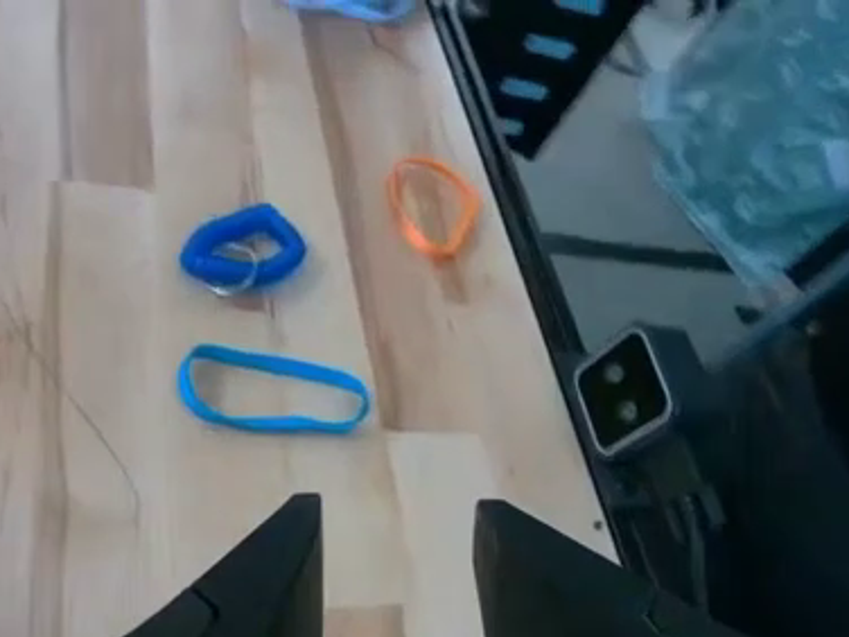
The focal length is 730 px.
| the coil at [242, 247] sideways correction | 4.9 cm to the left |
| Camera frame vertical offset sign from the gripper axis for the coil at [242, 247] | Up |
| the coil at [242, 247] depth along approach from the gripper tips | 23.1 cm |
